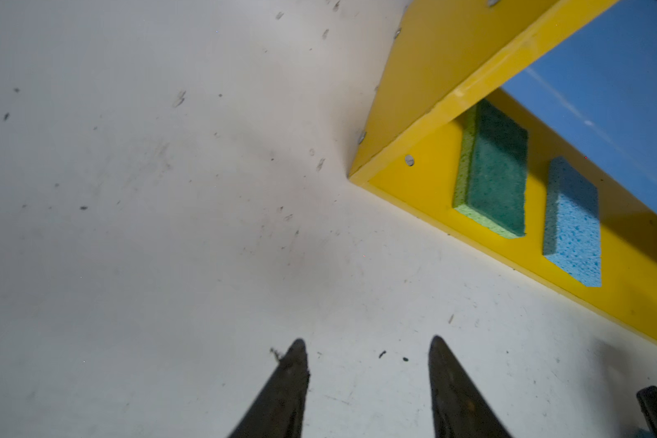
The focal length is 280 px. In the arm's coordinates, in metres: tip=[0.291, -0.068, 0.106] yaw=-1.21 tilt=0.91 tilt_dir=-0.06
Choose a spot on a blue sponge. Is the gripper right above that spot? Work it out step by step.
Blue sponge: pixel (571, 246)
Where the gripper would land: (292, 325)
Gap right in the image ≈ 0.275 m
Gap up in the image ≈ 0.059 m
Image right, in the arm's axes = (cos(yaw), sin(yaw)) = (cos(-1.21), sin(-1.21)) = (0.353, -0.936)
Image up, in the arm's axes = (-sin(yaw), cos(yaw)) = (0.936, 0.353)
Move = gap right * image right + gap up * image up = 0.275 * (0.353, -0.936) + 0.059 * (0.936, 0.353) = (0.152, -0.237) m
Target = tip + move = (0.291, -0.068) + (0.152, -0.237) = (0.443, -0.305) m
Distance to move = sqrt(0.152^2 + (-0.237)^2) = 0.282 m
Lined up (within 0.02 m)? 0.282 >= 0.02, so no
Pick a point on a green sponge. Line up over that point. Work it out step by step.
Green sponge: pixel (493, 171)
Where the gripper would land: (292, 325)
Gap right in the image ≈ 0.166 m
Gap up in the image ≈ 0.116 m
Image right, in the arm's axes = (cos(yaw), sin(yaw)) = (cos(-1.21), sin(-1.21)) = (0.353, -0.936)
Image up, in the arm's axes = (-sin(yaw), cos(yaw)) = (0.936, 0.353)
Move = gap right * image right + gap up * image up = 0.166 * (0.353, -0.936) + 0.116 * (0.936, 0.353) = (0.167, -0.114) m
Target = tip + move = (0.291, -0.068) + (0.167, -0.114) = (0.458, -0.182) m
Distance to move = sqrt(0.167^2 + (-0.114)^2) = 0.202 m
Lined up to begin with (within 0.02 m)? 0.202 >= 0.02, so no
